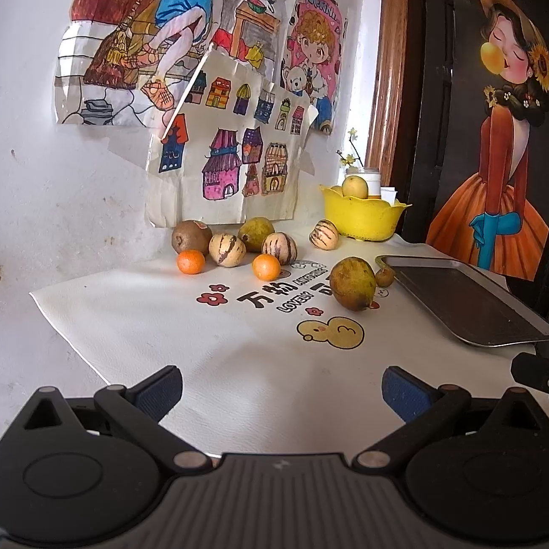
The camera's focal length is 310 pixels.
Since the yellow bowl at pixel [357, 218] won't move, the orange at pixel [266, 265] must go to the right in the image to meet it.
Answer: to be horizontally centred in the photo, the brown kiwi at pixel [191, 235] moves right.
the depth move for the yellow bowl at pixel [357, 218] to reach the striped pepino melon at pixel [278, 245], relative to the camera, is closer
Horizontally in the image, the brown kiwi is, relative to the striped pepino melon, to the left.
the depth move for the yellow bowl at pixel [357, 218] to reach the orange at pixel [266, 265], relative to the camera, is closer
